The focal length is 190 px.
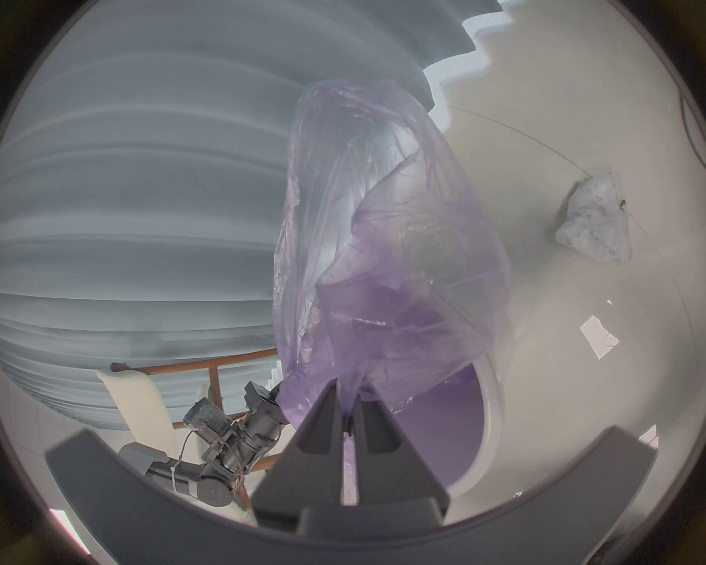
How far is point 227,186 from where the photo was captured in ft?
1.008

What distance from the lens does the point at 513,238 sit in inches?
9.00

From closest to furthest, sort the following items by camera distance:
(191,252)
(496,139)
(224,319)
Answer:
(496,139) < (191,252) < (224,319)

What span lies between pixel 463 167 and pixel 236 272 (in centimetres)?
55.5

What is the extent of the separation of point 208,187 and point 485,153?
0.502m

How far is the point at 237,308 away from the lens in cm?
56.6

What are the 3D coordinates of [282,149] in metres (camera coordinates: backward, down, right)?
(-0.314, -0.261, -0.135)

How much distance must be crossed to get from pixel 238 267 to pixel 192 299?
0.141 metres

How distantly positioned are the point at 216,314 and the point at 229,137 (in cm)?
50.5

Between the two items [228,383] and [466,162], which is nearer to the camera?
[466,162]

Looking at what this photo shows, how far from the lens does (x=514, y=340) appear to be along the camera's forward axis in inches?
8.98

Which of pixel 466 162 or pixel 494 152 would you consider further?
pixel 466 162

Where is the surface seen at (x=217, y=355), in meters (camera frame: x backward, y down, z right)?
(-0.663, 0.302, -0.561)

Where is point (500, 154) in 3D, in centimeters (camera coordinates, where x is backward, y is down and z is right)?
(-22.1, -20.9, 24.2)

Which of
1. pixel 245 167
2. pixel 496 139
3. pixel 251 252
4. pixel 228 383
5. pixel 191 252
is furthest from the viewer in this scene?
pixel 228 383

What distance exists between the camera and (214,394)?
1.490 ft

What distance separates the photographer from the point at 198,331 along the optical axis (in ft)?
1.732

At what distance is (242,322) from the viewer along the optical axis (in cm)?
60.7

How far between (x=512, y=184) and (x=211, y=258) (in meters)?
0.637

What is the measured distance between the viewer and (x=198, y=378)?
791 mm

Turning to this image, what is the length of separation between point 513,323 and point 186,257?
0.675m

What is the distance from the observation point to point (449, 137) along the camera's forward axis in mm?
285

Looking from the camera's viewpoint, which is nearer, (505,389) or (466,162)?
(505,389)
